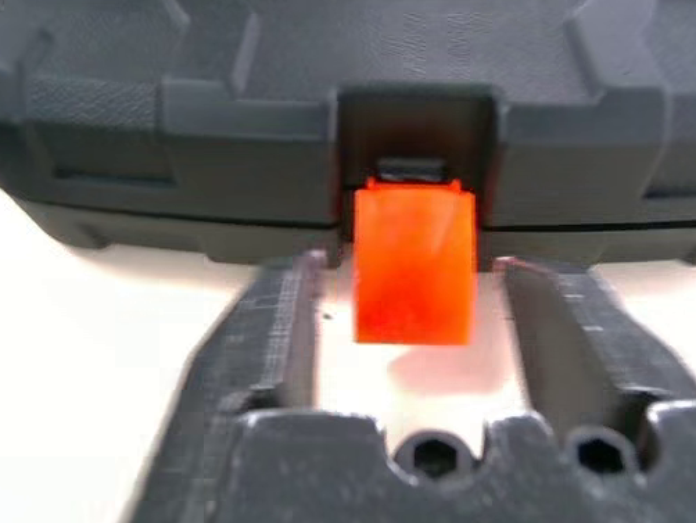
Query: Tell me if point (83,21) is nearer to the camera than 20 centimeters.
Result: yes
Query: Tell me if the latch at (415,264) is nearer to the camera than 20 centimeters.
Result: yes
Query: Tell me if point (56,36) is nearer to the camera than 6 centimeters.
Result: no
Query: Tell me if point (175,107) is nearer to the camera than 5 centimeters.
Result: no
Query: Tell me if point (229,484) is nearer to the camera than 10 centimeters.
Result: yes
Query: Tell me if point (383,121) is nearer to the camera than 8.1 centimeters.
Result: no
